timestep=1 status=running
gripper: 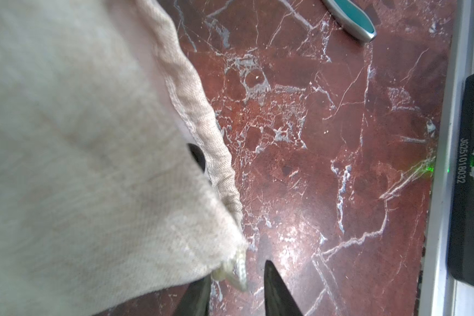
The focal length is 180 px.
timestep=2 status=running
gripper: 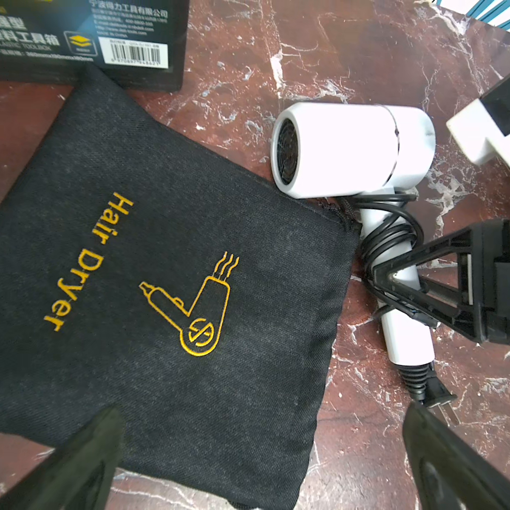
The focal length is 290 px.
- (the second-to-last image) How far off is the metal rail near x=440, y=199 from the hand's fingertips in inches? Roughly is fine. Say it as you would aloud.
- eight inches
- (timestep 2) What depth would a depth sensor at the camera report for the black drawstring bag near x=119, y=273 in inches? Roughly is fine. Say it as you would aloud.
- seven inches
